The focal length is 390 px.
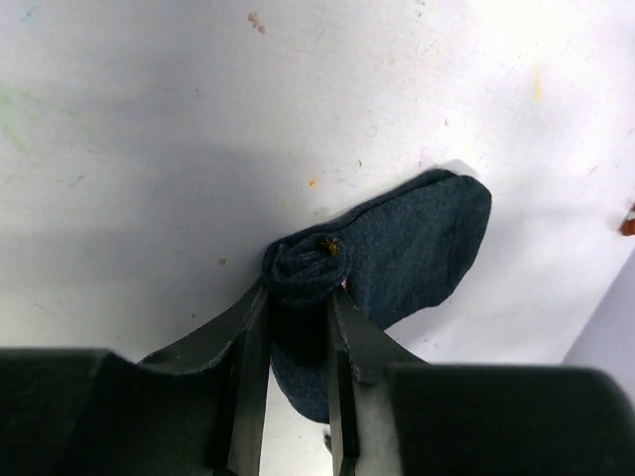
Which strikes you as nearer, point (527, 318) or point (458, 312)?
point (458, 312)

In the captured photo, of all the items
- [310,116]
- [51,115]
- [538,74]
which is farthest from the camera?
[538,74]

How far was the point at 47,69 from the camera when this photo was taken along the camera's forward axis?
85 millimetres

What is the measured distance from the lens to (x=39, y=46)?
3.24 inches

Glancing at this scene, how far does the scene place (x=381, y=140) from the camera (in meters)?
0.15

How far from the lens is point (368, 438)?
0.05m

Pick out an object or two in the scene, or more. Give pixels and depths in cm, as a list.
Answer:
- rolled navy sock [417,238]: 17.8 cm

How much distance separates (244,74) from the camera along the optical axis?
11.0 cm

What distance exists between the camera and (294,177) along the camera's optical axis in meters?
0.14

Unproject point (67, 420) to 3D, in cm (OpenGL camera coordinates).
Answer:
(-2.0, -1.5, -3.1)

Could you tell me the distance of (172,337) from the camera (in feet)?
0.46

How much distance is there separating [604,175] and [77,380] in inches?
15.36

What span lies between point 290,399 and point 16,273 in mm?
108

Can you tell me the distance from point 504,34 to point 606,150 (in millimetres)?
193

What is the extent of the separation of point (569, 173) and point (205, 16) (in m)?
0.27

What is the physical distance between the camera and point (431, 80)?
0.15 meters

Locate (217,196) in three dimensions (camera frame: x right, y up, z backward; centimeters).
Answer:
(-3.1, 1.4, -12.4)

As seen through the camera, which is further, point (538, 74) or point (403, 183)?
point (538, 74)
